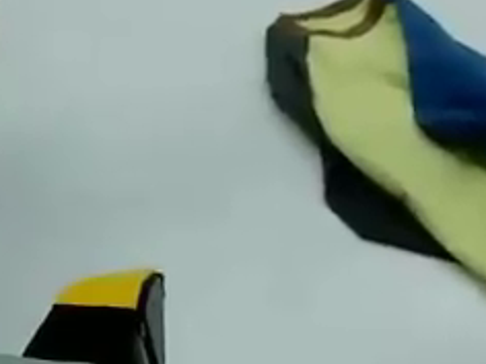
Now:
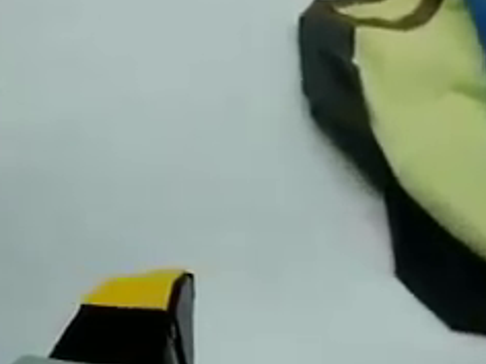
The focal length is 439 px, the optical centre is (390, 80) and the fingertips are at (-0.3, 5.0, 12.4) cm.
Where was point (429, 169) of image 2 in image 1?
[358, 136]
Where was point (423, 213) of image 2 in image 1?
[353, 166]
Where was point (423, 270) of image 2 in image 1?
[351, 205]
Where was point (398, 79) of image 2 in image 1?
[340, 74]
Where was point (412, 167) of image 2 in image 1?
[344, 133]
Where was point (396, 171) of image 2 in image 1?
[332, 135]
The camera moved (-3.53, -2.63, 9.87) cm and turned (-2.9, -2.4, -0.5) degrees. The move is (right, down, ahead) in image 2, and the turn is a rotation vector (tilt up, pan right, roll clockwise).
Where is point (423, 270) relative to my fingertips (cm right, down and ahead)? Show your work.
Match in image 1: (351, 205)
Lens distortion: too large to triangulate
Estimated depth ≈ 20.4 cm
Right of the camera ≈ 1.6 cm
Down from the camera ≈ 9.5 cm
Offset = (right, down, depth) - fingertips = (1.6, 9.5, 20.4) - (-0.3, 5.0, 12.4) = (1.9, 4.5, 8.0) cm
If I closed now, would that point be between the fingertips? no
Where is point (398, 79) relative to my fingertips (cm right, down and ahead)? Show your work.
Match in image 1: (340, 74)
Lens distortion: small
Corrected for the turn = (340, 74) rotated by (2.9, 2.4, 0.5) degrees = (359, 51)
Disparity in x = 359 - 398 = -39 px
Pixels from centre = 359 - 390 = -31 px
Depth = (focal length × move right - pixels from centre × move ahead) / disparity = (439 × (-3.53) - (-31) × 9.87) / (-39) = (-1549.67 - (-305.97)) / (-39) = -1243.7 / (-39) = 31.9 cm
Right of the camera = (x - centre x) × depth / focal length = (398 - 390) × 31.9 / 439 = 0.6 cm
Down from the camera = (y - centre y) × depth / focal length = (79 - 80) × 31.9 / 439 = -0.1 cm
Offset = (right, down, depth) - fingertips = (0.6, -0.1, 31.9) - (-0.3, 5.0, 12.4) = (0.9, -5.1, 19.5) cm
If I closed now, would that point be between the fingertips? no
